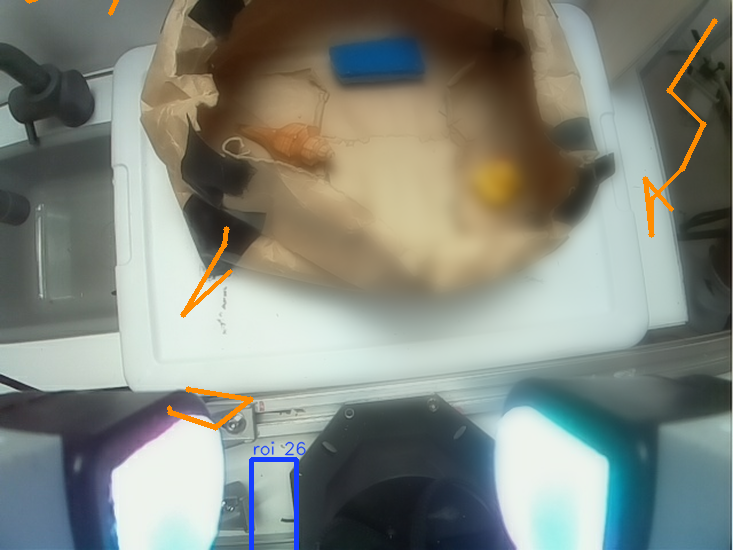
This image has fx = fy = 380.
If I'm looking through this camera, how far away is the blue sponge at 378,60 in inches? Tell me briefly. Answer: 11.1 inches.
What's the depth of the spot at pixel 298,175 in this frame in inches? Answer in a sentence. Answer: The camera is 6.8 inches from the spot at pixel 298,175.
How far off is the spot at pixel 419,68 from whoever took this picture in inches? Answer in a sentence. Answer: It's about 11.2 inches away.
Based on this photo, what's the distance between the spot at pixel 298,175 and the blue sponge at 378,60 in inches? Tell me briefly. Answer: Estimated: 6.7 inches.
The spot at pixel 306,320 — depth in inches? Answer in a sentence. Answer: The spot at pixel 306,320 sits about 11.2 inches away.
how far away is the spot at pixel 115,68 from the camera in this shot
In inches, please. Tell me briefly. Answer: 12.2 inches.
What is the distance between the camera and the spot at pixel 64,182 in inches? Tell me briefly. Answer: Roughly 12.5 inches from the viewpoint.
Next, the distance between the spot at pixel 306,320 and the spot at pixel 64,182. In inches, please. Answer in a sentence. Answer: My estimate is 9.9 inches.
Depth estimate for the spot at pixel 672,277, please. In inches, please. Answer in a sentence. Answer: It's about 11.1 inches away.
